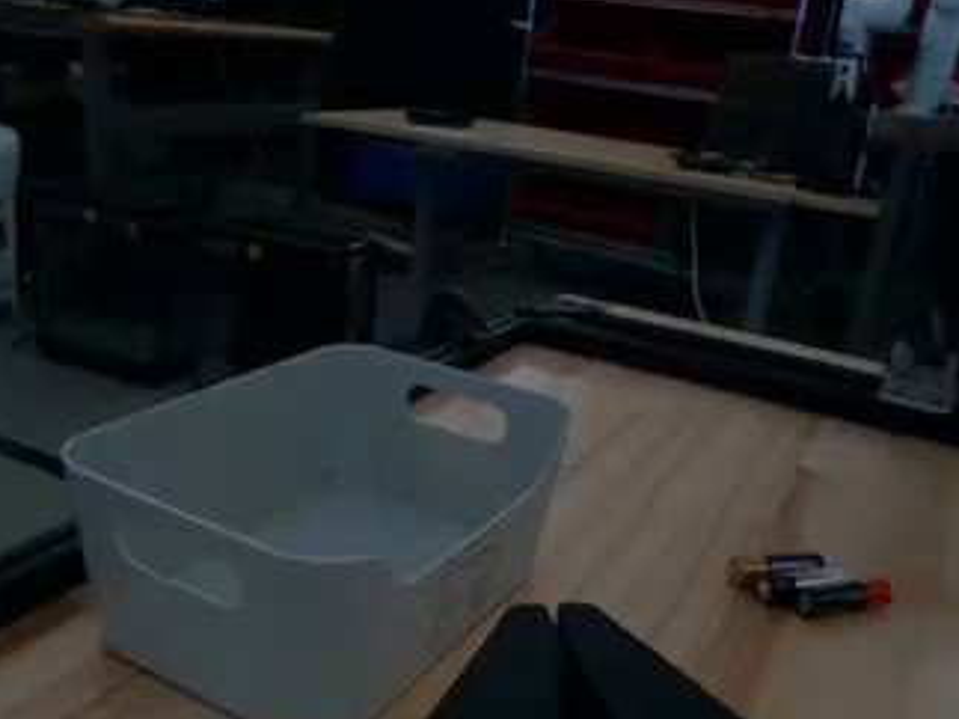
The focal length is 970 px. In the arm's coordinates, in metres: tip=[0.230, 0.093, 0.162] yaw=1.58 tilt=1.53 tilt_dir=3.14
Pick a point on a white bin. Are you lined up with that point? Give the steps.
White bin: at (307, 527)
Spot straight below the gripper: below the image
Error right in the image ≈ -0.072 m
Error up in the image ≈ 0.337 m
Image right, in the arm's axes = (cos(yaw), sin(yaw)) = (cos(1.58), sin(1.58)) = (-0.009, 1.000)
Image up, in the arm's axes = (-sin(yaw), cos(yaw)) = (-1.000, -0.009)
Move = error right * image right + error up * image up = -0.072 * (-0.009, 1.000) + 0.337 * (-1.000, -0.009) = (-0.336, -0.075) m
New position = tip + move = (0.230, 0.093) + (-0.336, -0.075) = (-0.106, 0.018) m
Length of the move = sqrt((-0.336)^2 + (-0.075)^2) = 0.344 m
Lined up (within 0.02 m)? 0.344 >= 0.02, so no
